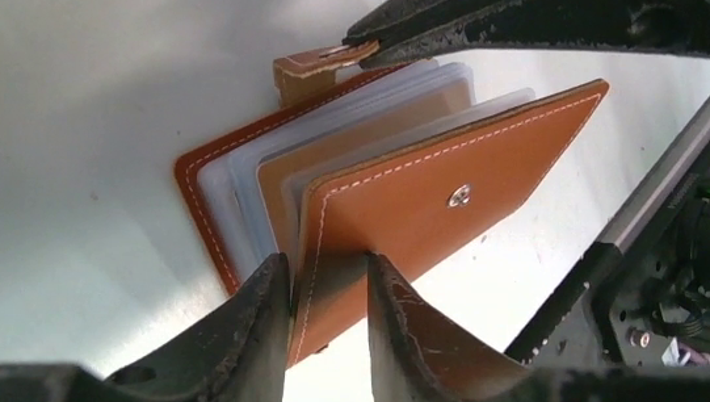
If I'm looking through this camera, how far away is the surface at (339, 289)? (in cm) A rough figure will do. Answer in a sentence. The z-distance from the camera to the surface at (339, 289) is 15 centimetres.
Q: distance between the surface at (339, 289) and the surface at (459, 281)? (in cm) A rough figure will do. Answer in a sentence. The surface at (339, 289) and the surface at (459, 281) are 10 centimetres apart.
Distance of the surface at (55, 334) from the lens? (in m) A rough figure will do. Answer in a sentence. The surface at (55, 334) appears at a camera distance of 0.14 metres.
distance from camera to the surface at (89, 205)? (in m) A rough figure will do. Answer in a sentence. The surface at (89, 205) sits 0.15 metres from the camera.
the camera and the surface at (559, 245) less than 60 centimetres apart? yep
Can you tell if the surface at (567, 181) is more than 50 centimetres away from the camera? nope
